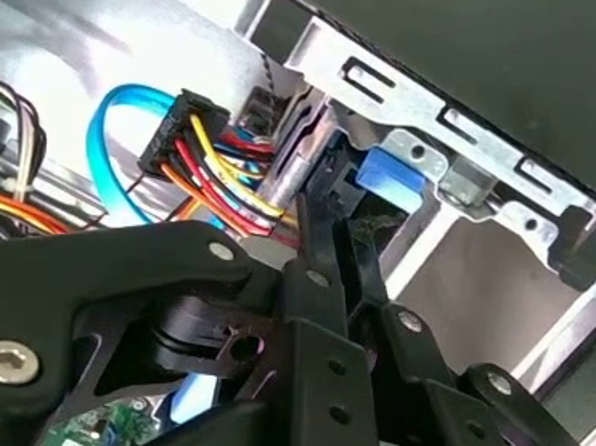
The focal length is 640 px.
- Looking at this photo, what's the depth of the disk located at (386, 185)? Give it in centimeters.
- approx. 15.7 cm
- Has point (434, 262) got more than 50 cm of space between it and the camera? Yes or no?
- no
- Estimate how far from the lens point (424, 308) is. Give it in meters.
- approx. 0.296 m
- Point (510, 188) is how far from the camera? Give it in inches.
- approx. 6.4 in
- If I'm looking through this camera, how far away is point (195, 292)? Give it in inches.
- approx. 4.2 in
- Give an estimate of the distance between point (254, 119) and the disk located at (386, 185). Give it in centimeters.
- approx. 13.2 cm
